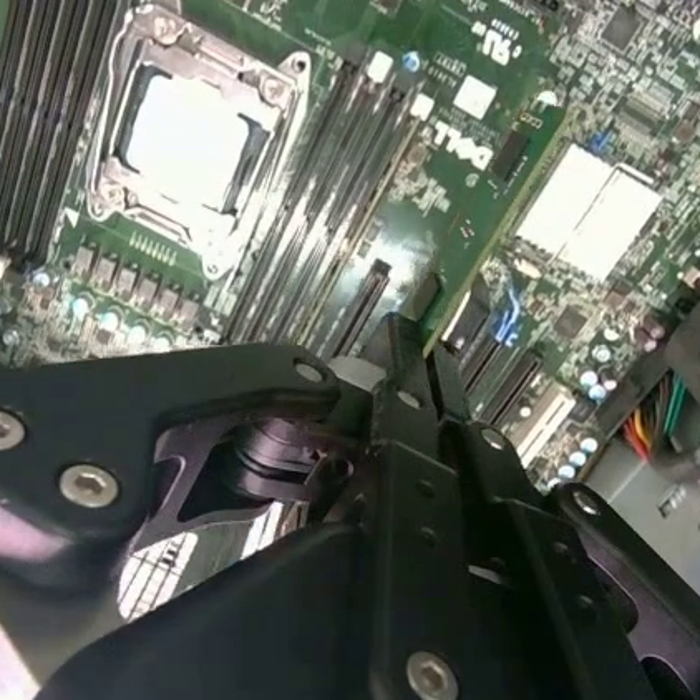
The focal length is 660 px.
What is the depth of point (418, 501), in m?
0.090
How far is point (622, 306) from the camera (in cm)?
29.1
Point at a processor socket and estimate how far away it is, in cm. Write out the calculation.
Position in the image: (199, 120)
Opposite edges: (161, 233), (221, 40)
Size in pixels = √((221 − 161)² + (233 − 40)²) = 202 px
True size ≈ 8.2 cm
Depth = focal length × true size / size in pixels = 660 × 8.2 / 202 = 26.8 cm
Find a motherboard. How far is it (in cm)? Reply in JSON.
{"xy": [621, 108], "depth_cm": 25.5}
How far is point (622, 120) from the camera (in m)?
0.257
